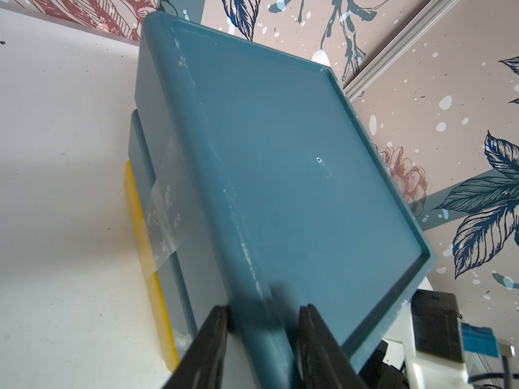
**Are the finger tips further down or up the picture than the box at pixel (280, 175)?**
down

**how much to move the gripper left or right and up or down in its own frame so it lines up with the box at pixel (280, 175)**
right by 1.0 centimeters; up by 3.6 centimeters

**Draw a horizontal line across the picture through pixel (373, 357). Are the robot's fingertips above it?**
yes

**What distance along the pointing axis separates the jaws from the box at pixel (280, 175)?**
5.9 centimeters

